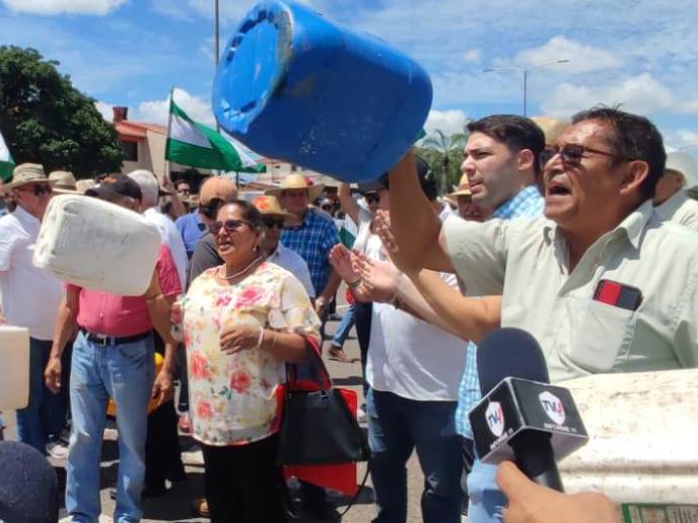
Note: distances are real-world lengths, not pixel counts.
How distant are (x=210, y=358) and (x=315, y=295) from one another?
9.08 feet

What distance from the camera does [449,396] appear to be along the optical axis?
3363mm

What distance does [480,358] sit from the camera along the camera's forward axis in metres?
1.46

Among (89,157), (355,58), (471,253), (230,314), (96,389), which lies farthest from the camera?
(89,157)

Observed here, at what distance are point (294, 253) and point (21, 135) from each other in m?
33.5

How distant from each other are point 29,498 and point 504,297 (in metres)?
1.52

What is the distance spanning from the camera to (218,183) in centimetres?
578

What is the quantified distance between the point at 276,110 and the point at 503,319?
0.95 m

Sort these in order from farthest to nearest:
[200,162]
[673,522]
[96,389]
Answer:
[200,162] > [96,389] > [673,522]

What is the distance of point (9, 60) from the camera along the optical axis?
1373 inches

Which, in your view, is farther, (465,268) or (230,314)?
(230,314)

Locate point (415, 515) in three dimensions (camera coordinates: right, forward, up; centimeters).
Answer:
(41, 451, -157)

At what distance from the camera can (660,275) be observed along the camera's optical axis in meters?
1.84

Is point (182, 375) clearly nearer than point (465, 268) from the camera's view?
No

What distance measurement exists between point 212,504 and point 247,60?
2.33m

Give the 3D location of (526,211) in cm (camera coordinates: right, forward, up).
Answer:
(69, 284, 19)

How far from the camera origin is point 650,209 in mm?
2039

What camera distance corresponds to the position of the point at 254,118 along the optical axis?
175 centimetres

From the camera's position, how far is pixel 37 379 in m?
4.93

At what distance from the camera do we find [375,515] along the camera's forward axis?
4.17 metres

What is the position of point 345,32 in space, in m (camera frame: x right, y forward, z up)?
(-0.01, 1.76, 0.55)

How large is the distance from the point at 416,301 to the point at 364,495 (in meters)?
2.41

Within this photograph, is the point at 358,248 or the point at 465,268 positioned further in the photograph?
the point at 358,248
